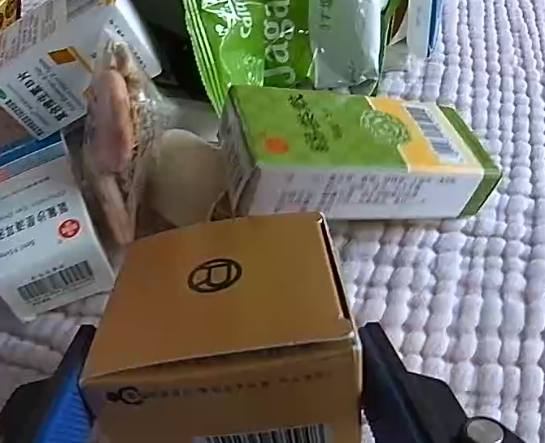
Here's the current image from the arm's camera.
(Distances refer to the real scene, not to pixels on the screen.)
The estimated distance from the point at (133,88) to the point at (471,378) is 14.4 cm.
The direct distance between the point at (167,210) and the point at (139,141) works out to 2.9 cm.
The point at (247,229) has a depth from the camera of 13.6 cm.
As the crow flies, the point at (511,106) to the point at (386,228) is 10.5 cm.
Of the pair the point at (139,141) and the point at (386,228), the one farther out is the point at (386,228).
